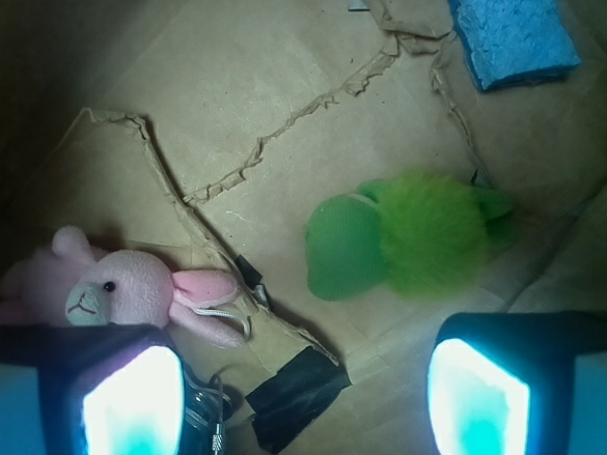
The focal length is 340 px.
3D dist pixel (260, 74) to pixel (436, 118) (millimetres):
67
range to pixel (260, 74) (millimetres):
128
distance between pixel (50, 264) and pixel (87, 24) (millimetres):
96
distance camera to pixel (248, 359) (millimetres):
152
pixel (50, 264) camera range (millimetres):
128
foreground pick, pixel (236, 250) vs pixel (436, 118):
pixel (436, 118)
sensor-to-pixel (325, 291) distance (millimetres):
120
pixel (87, 24) depth from viewpoint (millimetres):
124
